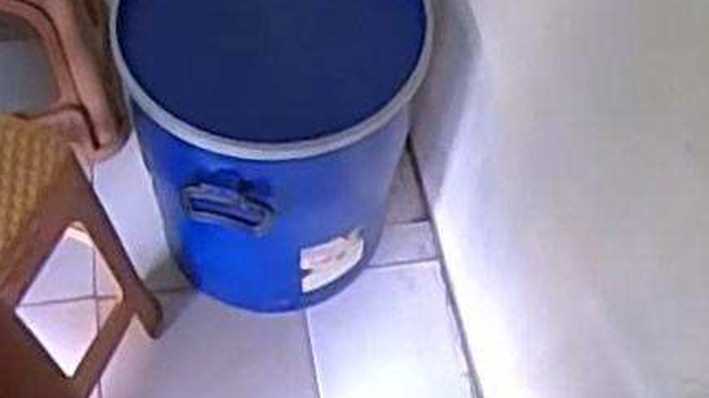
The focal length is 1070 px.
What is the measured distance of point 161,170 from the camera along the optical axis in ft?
4.14

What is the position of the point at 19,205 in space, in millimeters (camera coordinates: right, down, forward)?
(-351, 8, 1108)

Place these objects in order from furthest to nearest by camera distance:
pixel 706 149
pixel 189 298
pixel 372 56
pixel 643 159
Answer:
pixel 189 298, pixel 372 56, pixel 643 159, pixel 706 149

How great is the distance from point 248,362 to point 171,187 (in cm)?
37.9

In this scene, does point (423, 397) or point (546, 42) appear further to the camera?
point (423, 397)

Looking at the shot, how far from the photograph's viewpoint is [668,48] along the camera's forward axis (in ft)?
2.77

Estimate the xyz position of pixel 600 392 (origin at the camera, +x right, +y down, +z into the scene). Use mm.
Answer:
(230, 180, 1056)

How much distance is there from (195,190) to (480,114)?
1.161ft

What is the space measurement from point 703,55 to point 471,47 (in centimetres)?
53.4

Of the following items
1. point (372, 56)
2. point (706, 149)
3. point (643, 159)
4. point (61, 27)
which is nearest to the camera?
point (706, 149)

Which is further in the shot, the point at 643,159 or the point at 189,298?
the point at 189,298

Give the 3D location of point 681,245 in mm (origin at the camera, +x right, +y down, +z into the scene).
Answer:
(248, 34, 848)

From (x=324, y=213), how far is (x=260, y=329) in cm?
30.4

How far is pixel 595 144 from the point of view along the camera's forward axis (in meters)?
0.93

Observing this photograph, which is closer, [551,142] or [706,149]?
[706,149]

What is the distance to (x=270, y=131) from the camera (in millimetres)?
1148

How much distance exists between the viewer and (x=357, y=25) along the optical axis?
4.024 ft

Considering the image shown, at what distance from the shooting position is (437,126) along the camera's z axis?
4.997 feet

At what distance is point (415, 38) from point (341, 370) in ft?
1.74

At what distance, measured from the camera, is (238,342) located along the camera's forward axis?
1542mm

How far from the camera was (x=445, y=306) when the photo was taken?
5.167 feet

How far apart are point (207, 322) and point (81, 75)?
1.304 ft

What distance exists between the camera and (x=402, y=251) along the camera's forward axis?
1598 millimetres
